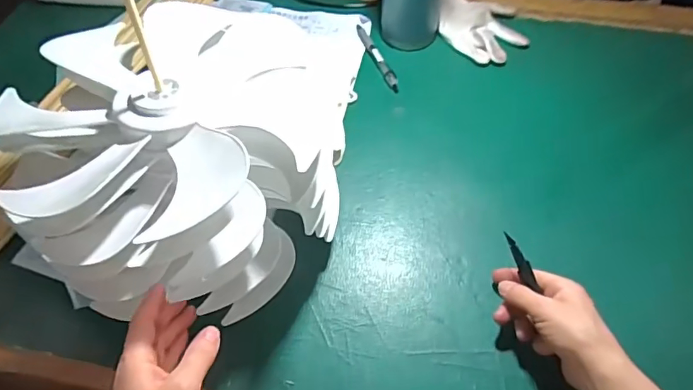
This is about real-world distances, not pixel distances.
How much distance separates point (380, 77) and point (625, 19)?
0.381 metres

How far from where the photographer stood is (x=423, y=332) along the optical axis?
471mm

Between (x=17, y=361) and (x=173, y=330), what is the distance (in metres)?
0.186

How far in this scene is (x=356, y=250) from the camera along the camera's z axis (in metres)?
0.521

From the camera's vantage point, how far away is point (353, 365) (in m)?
0.453

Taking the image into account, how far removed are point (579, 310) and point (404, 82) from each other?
0.373 meters

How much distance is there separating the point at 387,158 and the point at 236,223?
25.2 centimetres

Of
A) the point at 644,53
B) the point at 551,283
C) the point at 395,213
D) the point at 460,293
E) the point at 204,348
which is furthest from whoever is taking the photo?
the point at 644,53

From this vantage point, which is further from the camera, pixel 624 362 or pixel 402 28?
pixel 402 28

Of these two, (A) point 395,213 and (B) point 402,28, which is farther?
(B) point 402,28

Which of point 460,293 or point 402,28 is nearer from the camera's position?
point 460,293

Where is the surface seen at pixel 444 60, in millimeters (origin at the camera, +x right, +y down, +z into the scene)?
(134, -183, 684)

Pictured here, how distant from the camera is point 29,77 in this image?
0.785 metres

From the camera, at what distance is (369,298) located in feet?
1.613

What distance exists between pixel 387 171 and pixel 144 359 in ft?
1.104

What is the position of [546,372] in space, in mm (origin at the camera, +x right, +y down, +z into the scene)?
(179, 159, 447)

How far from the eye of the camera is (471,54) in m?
0.685

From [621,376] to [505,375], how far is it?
10.7cm

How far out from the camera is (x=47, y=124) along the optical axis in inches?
16.28

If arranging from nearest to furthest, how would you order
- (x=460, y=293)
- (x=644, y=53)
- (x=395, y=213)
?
(x=460, y=293)
(x=395, y=213)
(x=644, y=53)

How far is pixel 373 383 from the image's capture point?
44.5 centimetres

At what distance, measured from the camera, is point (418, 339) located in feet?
1.531

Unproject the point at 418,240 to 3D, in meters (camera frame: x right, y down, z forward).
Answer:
(0.077, 0.048, 0.530)
